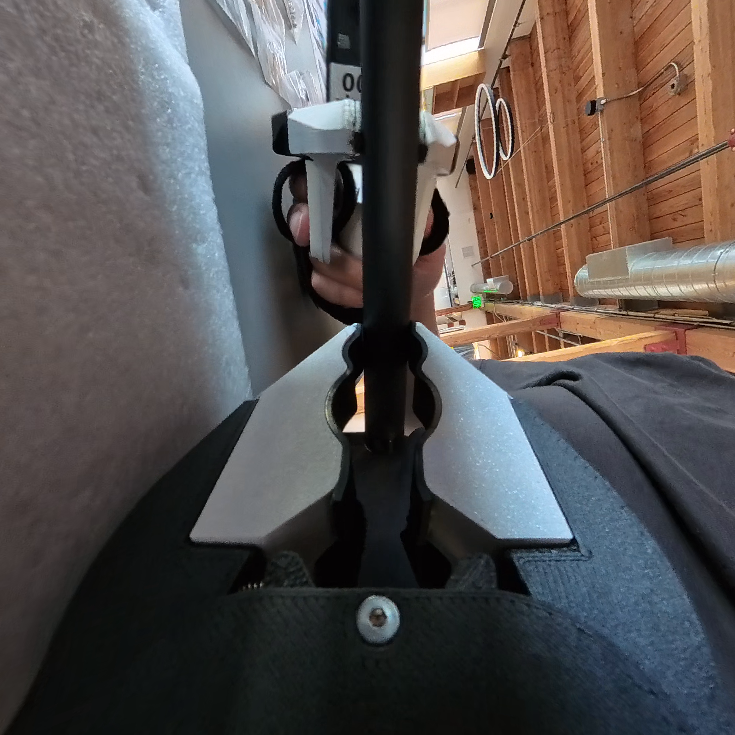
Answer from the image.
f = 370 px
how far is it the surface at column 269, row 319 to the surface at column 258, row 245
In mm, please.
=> approx. 36 millimeters
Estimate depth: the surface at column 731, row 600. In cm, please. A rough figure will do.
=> approx. 16 centimeters
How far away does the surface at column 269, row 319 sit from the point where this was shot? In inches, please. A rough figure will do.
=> approx. 7 inches
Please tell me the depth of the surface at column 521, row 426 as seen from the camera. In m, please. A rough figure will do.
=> approx. 0.08 meters
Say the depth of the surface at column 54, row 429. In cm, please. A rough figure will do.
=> approx. 7 centimeters
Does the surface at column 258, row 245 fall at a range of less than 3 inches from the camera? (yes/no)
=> no
